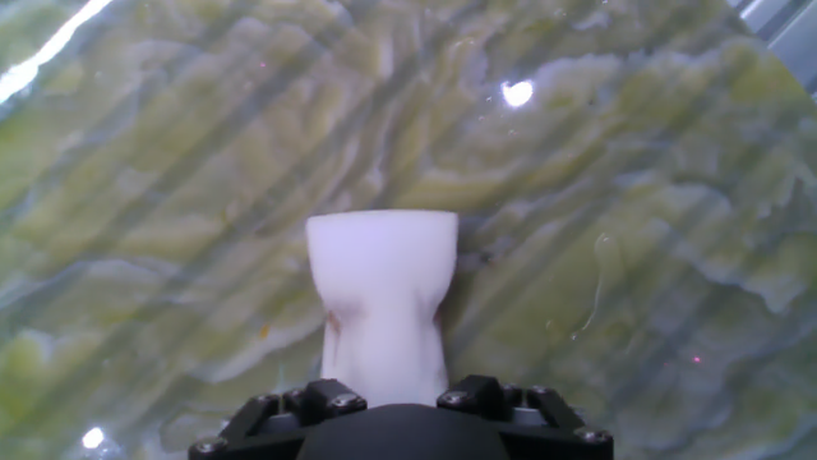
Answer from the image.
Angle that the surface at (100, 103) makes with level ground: 0 deg
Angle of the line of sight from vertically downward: 4 deg
